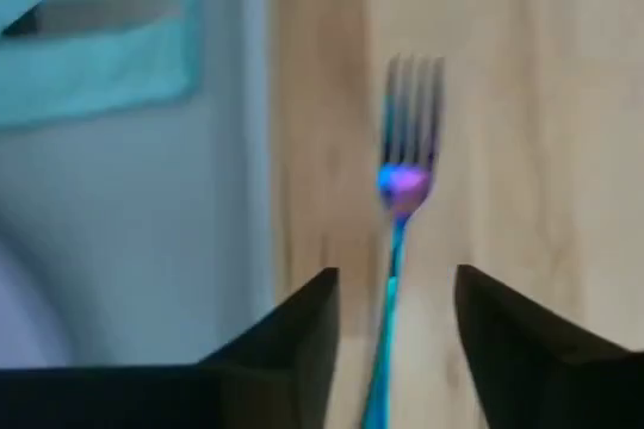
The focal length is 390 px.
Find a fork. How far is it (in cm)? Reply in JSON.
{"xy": [414, 75], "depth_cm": 17.7}
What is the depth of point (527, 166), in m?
0.167
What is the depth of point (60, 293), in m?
0.208
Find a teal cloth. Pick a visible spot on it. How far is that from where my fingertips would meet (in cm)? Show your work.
Where the fingertips would meet: pixel (397, 281), depth ≈ 10.9 cm
Teal cloth: pixel (43, 79), depth ≈ 20.7 cm
Ahead = object depth − fingertip depth = 20.7 − 10.9 = 9.8 cm
Right of the fingertips ≈ -18.2 cm
Down from the fingertips ≈ -9.2 cm
Distance = √(ahead² + right² + down²) = √(9.8² + (-18.2)² + (-9.2)²) = 22.6 cm
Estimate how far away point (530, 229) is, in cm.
16.7
